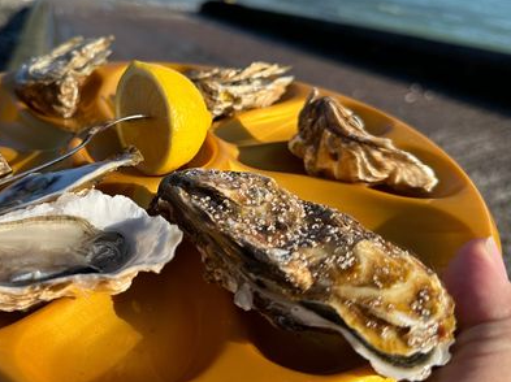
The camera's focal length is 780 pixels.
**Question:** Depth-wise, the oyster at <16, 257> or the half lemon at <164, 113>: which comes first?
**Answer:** The oyster.

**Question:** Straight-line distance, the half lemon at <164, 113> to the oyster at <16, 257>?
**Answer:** 8.2 cm.

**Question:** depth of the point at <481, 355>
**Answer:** 23.4 cm.

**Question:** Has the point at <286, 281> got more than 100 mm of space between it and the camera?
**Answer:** Yes.

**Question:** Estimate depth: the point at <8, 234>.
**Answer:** 25.3 cm.

